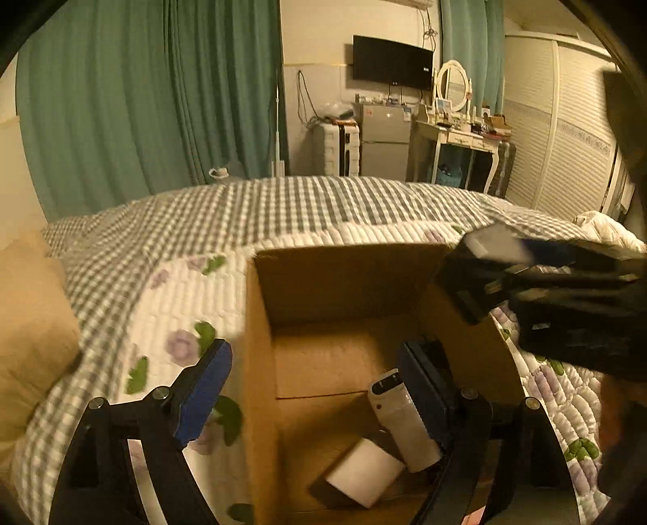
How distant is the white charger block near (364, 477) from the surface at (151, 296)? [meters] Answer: about 0.319 m
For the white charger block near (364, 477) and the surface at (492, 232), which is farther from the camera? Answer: the white charger block near (364, 477)
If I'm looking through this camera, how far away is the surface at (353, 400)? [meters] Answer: about 0.222 m
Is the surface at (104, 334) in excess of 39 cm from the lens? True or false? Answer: false
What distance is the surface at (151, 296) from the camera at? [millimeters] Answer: about 281 mm
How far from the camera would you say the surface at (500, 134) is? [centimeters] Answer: about 148.6 cm
